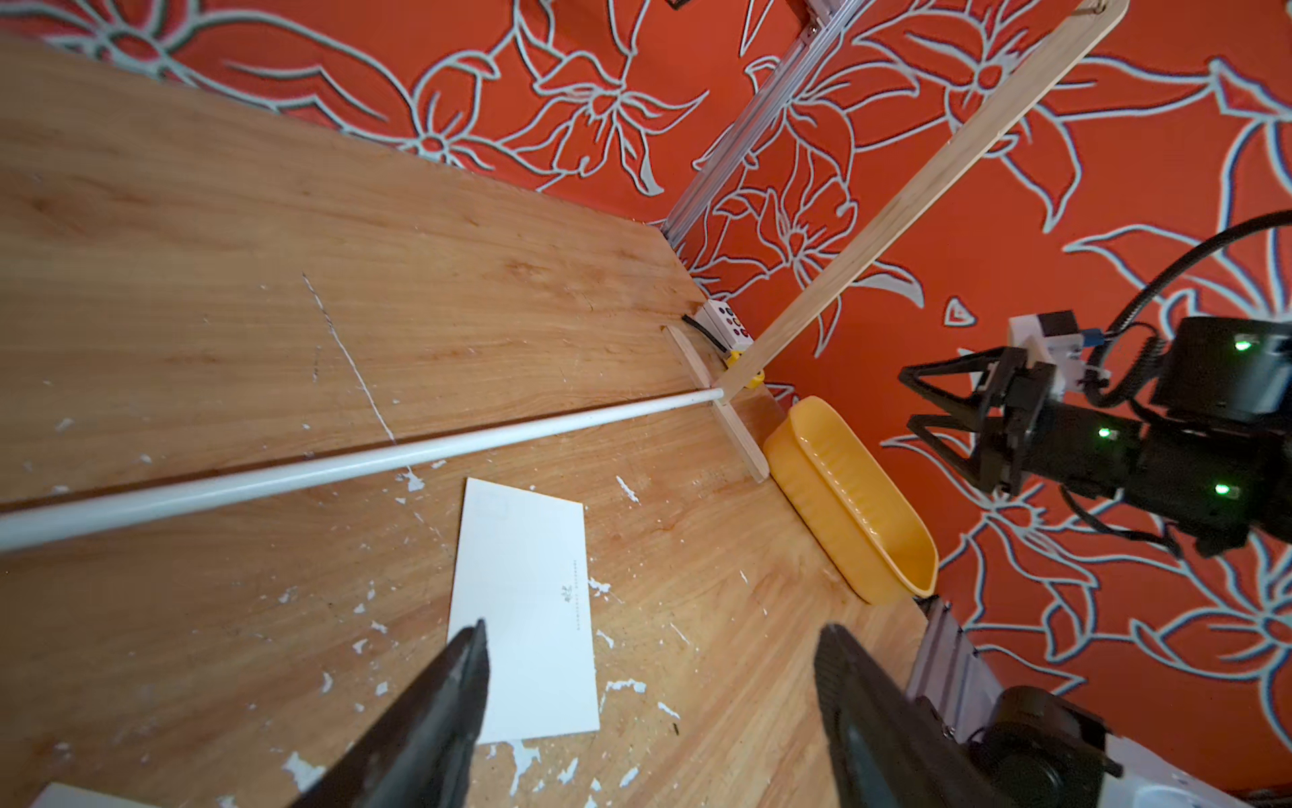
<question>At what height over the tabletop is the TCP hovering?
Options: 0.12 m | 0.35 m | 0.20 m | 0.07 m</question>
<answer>0.20 m</answer>
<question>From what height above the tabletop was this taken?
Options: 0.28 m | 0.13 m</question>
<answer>0.28 m</answer>
